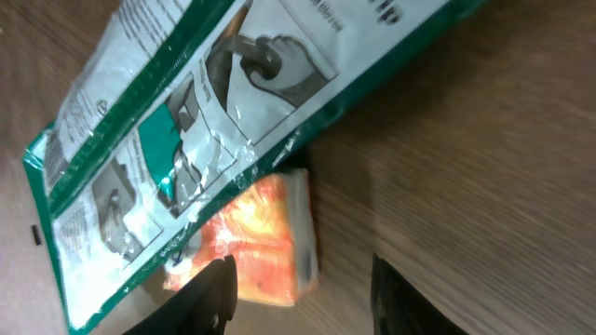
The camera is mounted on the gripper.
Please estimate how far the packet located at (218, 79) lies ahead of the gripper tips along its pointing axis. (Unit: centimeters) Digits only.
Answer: 4.5
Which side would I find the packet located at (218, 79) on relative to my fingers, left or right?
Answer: left
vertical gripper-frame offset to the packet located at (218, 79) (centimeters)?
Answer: 5.4 up
